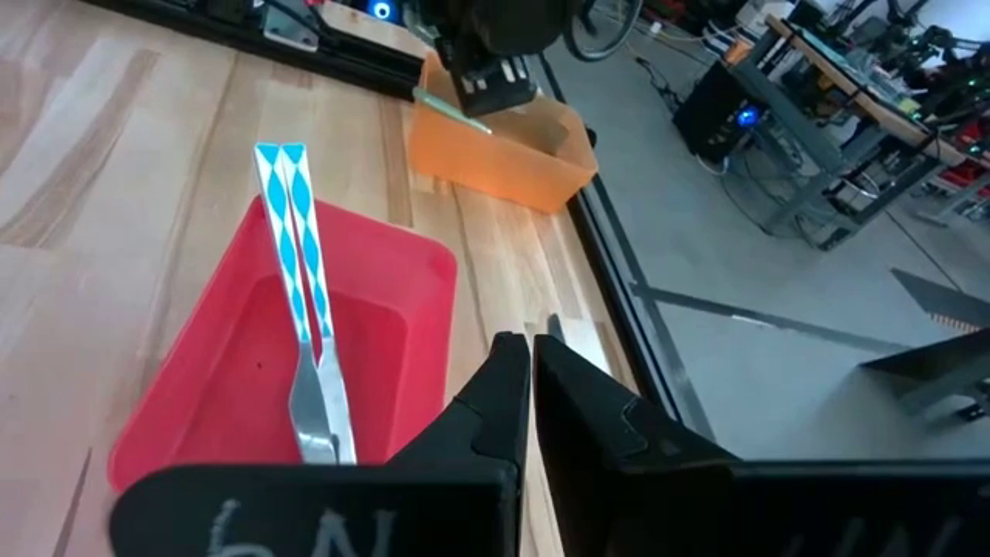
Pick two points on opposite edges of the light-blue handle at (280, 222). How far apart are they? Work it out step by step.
Actual size ≈ 11.8 cm
Edges: (265, 143), (303, 342)
Size in the image = √((303 - 265)² + (342 - 143)²) = 203 px
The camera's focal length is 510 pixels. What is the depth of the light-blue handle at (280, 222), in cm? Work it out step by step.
Distance from the camera = focal length · actual size / size in the image = 510 · 11.8 / 203 = 29.6 cm
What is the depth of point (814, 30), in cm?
320.0
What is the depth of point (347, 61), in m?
0.520
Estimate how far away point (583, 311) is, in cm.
45.3
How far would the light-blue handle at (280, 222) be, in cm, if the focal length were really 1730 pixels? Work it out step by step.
Distance from the camera = focal length · actual size / size in the image = 1730 · 11.8 / 203 = 100.6 cm
